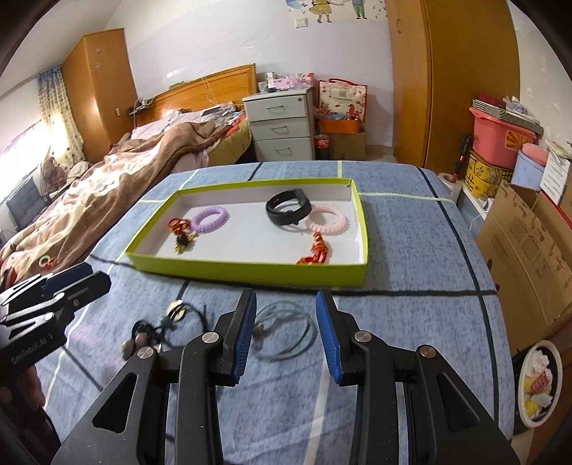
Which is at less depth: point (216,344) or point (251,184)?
point (216,344)
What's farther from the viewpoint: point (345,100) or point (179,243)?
point (345,100)
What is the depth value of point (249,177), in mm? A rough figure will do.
approximately 383 millimeters
